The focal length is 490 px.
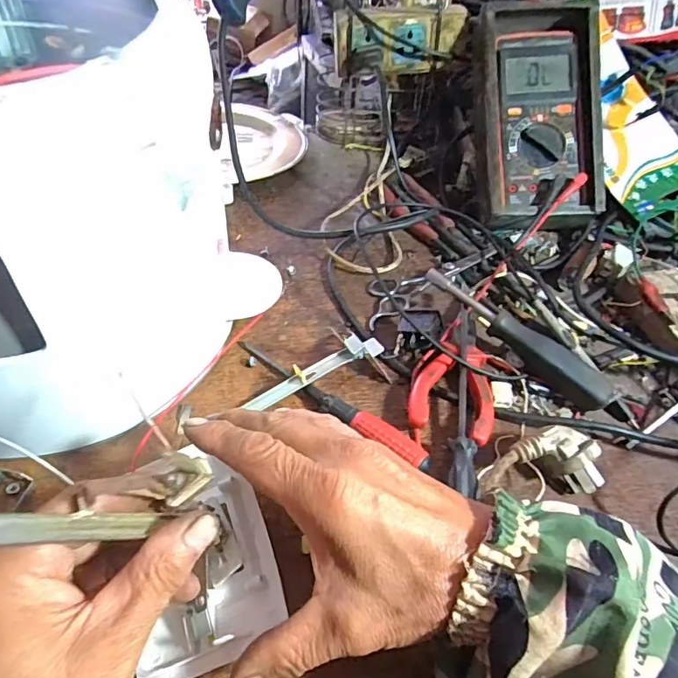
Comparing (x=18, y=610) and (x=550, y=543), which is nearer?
(x=18, y=610)

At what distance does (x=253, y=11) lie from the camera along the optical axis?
1.968 metres

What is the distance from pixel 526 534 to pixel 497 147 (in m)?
0.381

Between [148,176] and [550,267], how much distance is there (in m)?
0.376

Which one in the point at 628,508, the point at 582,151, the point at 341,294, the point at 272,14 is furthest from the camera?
the point at 272,14

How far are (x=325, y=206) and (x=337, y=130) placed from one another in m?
0.148

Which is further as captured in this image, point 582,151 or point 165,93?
point 582,151

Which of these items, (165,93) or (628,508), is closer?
(165,93)

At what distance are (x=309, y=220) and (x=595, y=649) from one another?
1.346 ft

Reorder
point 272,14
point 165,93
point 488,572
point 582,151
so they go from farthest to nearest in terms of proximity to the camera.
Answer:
point 272,14 → point 582,151 → point 165,93 → point 488,572

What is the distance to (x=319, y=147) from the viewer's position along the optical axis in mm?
598

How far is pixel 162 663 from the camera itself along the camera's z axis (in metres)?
0.228

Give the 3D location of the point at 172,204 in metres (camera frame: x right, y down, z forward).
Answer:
(-0.085, -0.068, 0.255)

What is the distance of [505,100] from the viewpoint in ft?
1.637

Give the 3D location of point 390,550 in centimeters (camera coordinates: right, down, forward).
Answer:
(2.2, 9.0, 20.1)

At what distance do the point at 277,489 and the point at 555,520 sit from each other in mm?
127

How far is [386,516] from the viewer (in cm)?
20.3

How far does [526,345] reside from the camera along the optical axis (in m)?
0.369

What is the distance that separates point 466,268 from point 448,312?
43 mm

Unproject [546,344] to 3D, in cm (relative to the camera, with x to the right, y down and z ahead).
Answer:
(15.3, 0.5, 36.5)

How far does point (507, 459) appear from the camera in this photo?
30.4 centimetres

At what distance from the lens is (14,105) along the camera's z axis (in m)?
0.188

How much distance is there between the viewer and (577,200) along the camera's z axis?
1.563 ft
